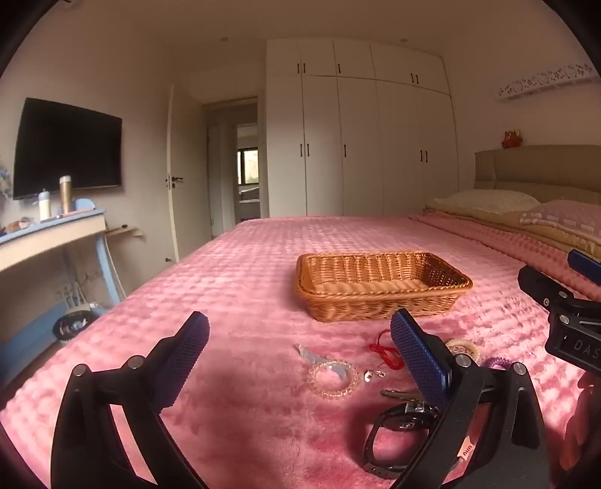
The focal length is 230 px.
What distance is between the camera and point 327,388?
8.12 inches

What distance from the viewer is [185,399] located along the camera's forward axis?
0.585 ft

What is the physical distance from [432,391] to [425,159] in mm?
2547

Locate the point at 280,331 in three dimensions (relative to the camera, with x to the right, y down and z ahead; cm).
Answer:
(-2.8, 11.5, 31.0)

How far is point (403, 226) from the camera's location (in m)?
1.115

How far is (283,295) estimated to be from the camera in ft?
1.364

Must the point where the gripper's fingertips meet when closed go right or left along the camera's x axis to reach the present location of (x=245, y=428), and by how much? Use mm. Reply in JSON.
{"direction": "left", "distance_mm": 48}

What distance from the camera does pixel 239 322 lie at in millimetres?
330

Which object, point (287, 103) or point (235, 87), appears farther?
point (235, 87)

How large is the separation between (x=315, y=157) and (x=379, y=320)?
1.990 metres

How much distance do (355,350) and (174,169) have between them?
2367 millimetres

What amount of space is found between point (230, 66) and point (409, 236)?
287.5 cm

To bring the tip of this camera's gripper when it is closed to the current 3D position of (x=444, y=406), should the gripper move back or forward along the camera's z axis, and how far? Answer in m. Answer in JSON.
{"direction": "back", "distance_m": 0.078}

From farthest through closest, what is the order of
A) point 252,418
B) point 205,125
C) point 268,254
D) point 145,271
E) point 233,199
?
1. point 233,199
2. point 205,125
3. point 145,271
4. point 268,254
5. point 252,418

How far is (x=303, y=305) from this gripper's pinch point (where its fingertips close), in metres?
0.260

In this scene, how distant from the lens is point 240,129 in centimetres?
395.7

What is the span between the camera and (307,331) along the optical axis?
12.22 inches

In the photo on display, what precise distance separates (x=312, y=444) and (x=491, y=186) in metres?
2.044

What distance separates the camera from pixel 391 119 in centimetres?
195.0

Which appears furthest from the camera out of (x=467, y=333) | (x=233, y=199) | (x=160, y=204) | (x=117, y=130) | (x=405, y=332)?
(x=233, y=199)

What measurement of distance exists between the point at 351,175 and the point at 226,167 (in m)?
2.525

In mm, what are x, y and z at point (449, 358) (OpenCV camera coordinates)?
(55, 40, 65)

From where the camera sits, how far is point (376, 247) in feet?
2.391

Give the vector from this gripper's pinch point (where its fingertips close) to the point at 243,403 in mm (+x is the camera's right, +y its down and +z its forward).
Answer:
(-55, 115, 53)

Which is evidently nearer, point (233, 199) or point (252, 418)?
point (252, 418)

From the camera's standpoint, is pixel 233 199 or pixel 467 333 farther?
pixel 233 199

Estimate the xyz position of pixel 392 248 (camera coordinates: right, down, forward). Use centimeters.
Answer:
(30.6, -0.3, 72.5)
